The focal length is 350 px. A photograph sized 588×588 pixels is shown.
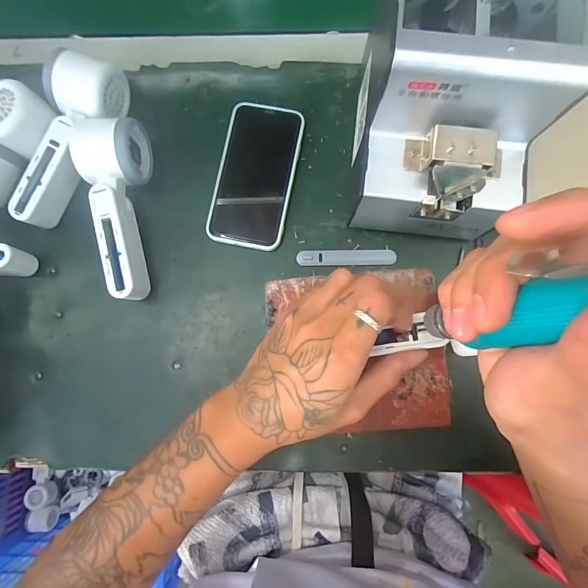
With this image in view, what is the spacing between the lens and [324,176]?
35.6cm

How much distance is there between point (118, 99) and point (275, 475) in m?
0.476

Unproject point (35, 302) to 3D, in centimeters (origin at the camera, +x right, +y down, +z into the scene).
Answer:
(-25.1, 0.9, 33.6)

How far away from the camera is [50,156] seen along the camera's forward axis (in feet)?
1.044

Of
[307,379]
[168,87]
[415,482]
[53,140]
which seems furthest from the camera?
[415,482]

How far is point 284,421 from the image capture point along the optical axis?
0.754ft

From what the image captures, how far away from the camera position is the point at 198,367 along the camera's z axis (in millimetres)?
327

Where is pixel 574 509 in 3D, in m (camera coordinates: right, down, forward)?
(0.158, 0.122, 0.198)

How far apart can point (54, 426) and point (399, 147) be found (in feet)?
1.241

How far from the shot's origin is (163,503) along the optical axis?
0.234 metres

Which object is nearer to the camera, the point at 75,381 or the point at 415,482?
the point at 75,381

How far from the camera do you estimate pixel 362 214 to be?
306mm

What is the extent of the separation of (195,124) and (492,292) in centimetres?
32.8

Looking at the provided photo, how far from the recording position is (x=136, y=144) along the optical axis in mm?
330

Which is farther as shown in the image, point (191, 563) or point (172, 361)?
point (191, 563)

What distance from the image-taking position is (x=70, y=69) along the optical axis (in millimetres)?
313

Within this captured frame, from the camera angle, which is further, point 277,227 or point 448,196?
point 277,227

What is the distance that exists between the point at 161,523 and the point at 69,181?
0.311 m

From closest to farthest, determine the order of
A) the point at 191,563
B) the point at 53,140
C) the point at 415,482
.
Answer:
the point at 53,140 < the point at 191,563 < the point at 415,482

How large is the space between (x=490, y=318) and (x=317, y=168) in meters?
0.257

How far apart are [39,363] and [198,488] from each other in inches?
7.99

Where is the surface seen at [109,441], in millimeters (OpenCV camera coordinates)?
(-169, 135, 316)

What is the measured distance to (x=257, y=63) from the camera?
14.26 inches
